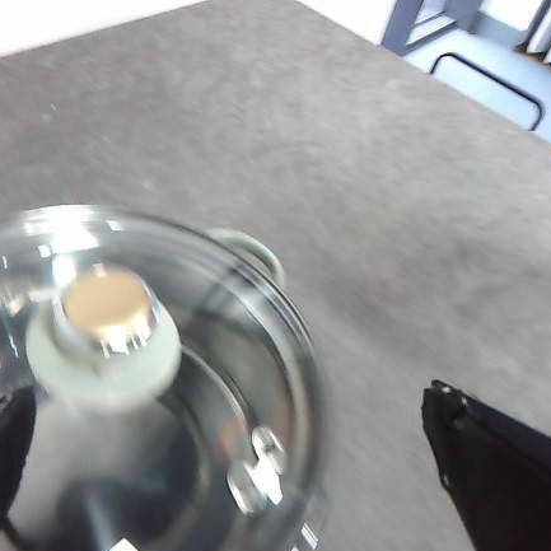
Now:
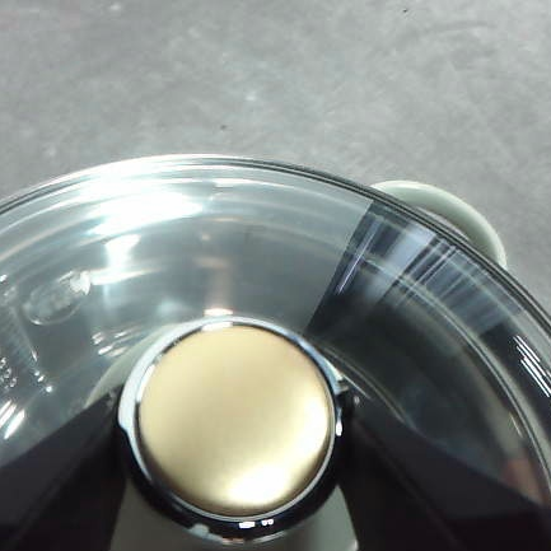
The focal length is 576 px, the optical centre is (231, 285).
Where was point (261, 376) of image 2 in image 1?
[120, 288]
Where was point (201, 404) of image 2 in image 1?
[93, 298]
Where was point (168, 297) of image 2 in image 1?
hidden
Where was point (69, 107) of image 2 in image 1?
[9, 186]
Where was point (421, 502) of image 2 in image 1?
on the gripper
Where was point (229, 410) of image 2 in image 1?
[105, 300]
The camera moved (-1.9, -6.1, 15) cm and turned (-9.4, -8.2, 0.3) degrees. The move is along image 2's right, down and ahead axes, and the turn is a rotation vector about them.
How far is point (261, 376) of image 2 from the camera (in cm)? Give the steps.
Match in image 1: (120, 288)
Lens distortion: small
Corrected for the turn = (120, 288) rotated by (9.4, 8.2, -0.3) degrees = (203, 194)
Shift in y = 194 - 376 = -182 px
Pixels from centre = 194 - 285 = -91 px
Depth = (focal length * move down - pixels from centre * move ahead) / shift = (576 * (-6.1) - (-91) * 15) / (-182) = (-3513.6 - (-1365)) / (-182) = -2148.6 / (-182) = 11.8 cm
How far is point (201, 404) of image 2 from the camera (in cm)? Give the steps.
Match in image 1: (93, 298)
Lens distortion: small
Corrected for the turn = (93, 298) rotated by (9.4, 8.2, -0.3) degrees = (177, 204)
Shift in y = 204 - 404 = -200 px
Pixels from centre = 204 - 285 = -81 px
Depth = (focal length * move down - pixels from centre * move ahead) / shift = (576 * (-6.1) - (-81) * 15) / (-200) = (-3513.6 - (-1215)) / (-200) = -2298.6 / (-200) = 11.5 cm
